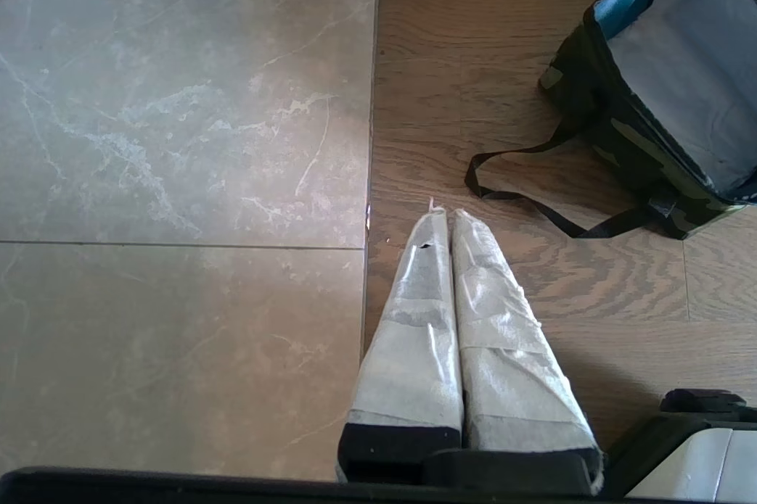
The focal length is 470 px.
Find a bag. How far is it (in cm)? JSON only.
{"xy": [691, 80], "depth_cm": 67.1}
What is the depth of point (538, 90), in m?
0.700
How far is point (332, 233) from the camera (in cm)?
66.9
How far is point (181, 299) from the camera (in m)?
0.657
